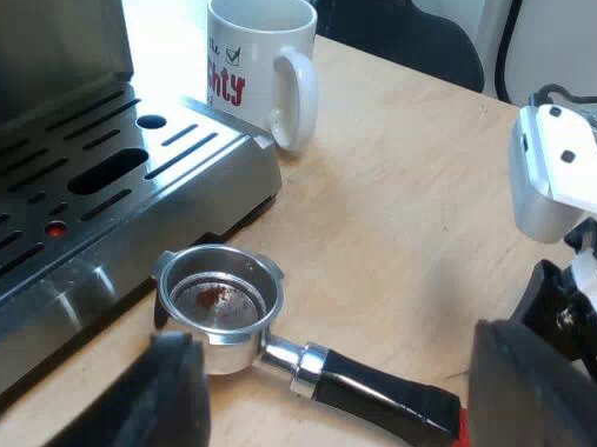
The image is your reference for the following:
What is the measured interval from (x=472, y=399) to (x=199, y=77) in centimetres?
55.0

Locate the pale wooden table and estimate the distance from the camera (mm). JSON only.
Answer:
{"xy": [428, 179], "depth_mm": 545}

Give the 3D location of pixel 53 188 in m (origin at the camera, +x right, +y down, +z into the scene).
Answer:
(-0.134, -0.019, 0.398)

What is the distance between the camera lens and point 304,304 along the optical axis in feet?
1.40

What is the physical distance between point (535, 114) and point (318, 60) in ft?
1.29

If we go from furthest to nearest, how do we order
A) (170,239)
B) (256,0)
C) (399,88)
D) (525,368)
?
(399,88)
(256,0)
(170,239)
(525,368)

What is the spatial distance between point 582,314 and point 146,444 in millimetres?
284

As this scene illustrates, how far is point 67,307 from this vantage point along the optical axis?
13.82 inches

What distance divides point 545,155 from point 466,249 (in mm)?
201

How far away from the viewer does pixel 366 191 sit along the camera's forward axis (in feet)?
1.73

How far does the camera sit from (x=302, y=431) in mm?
358

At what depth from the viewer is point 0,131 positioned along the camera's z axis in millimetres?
434

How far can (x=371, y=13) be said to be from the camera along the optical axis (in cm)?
113.8

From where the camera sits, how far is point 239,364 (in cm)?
33.6

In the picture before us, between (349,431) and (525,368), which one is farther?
(349,431)

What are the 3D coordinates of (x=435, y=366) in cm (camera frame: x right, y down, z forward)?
(7.7, 8.0, 40.0)

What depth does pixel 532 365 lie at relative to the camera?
0.318ft

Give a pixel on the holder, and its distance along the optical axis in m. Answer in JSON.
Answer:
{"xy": [384, 401], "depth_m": 0.339}

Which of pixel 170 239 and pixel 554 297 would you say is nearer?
pixel 554 297
